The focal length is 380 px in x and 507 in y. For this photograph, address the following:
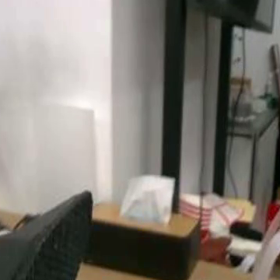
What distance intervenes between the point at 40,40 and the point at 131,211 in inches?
14.14

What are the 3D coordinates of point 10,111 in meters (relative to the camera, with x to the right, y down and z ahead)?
(-0.304, -0.048, 0.992)

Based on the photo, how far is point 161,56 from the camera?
1.023 metres

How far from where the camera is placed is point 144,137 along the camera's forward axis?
99.8 centimetres

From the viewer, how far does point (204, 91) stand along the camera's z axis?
1.291 metres

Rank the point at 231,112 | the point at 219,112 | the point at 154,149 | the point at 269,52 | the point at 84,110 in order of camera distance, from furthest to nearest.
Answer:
the point at 269,52 → the point at 231,112 → the point at 219,112 → the point at 154,149 → the point at 84,110

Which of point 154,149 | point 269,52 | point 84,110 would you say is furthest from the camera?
point 269,52

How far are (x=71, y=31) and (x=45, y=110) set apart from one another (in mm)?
141

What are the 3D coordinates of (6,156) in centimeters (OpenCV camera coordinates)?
(-32.5, 3.5, 102.1)

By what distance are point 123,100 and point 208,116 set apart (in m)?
0.528

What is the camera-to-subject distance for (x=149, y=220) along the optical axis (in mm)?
778

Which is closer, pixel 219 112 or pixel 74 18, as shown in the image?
pixel 74 18

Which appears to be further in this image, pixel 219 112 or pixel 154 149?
pixel 219 112

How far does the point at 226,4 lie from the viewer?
2.763ft

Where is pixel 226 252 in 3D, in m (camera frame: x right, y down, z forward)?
(0.276, 0.269, 1.162)

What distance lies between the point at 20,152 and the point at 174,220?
1.411 feet

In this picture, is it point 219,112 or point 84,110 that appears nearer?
point 84,110

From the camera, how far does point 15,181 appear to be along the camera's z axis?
1019 mm

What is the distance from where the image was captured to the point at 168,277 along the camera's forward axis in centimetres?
73.0

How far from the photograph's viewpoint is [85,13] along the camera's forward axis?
85.4cm

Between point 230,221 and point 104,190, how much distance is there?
1.821ft

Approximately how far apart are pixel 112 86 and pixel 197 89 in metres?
0.439

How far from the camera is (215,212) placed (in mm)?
1279
